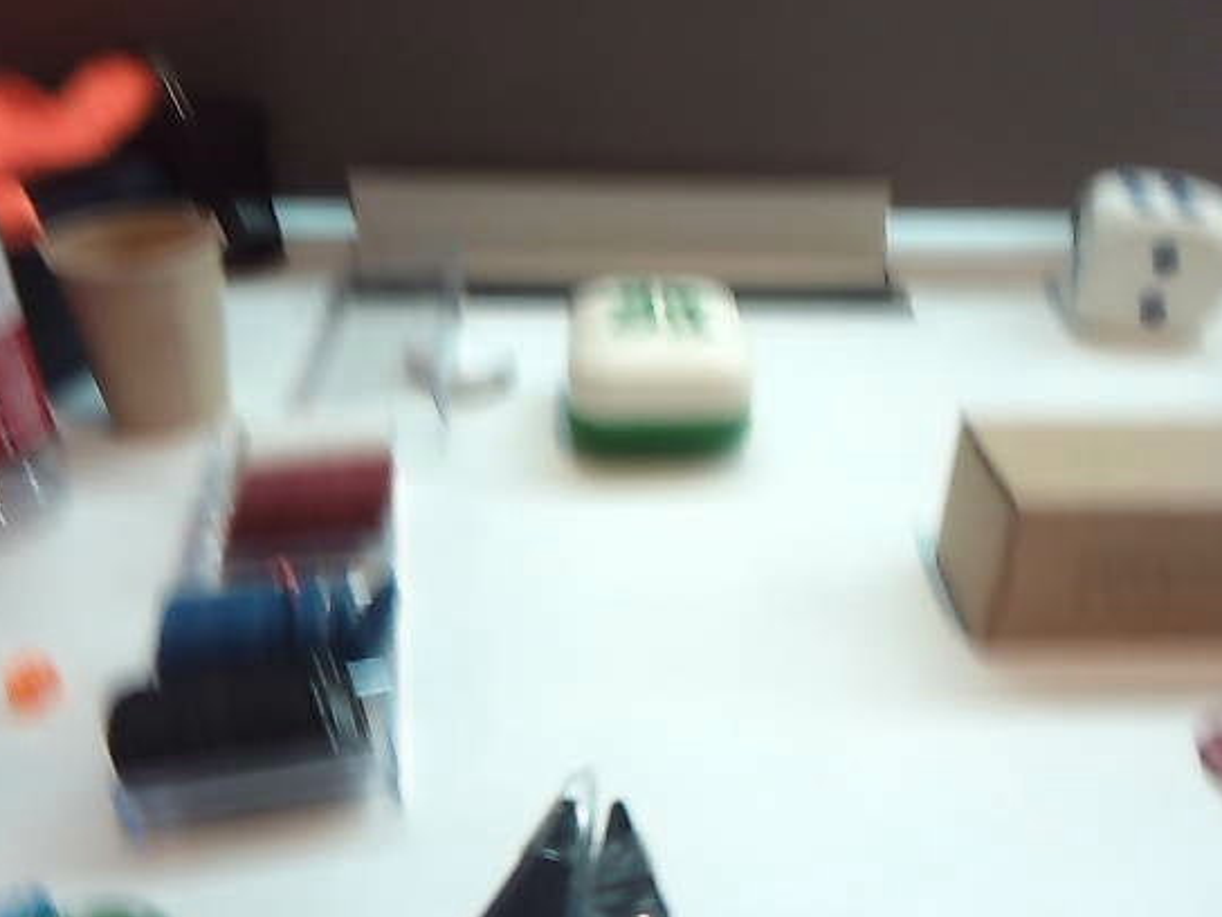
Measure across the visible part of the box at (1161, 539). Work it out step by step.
Physical size ≈ 7.9 cm
Edge pixels: (1161, 423), (1161, 634)
Size in pixels = 634 − 423 = 211 px
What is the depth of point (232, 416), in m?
0.507
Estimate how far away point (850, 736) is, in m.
0.336
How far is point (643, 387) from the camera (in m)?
0.453
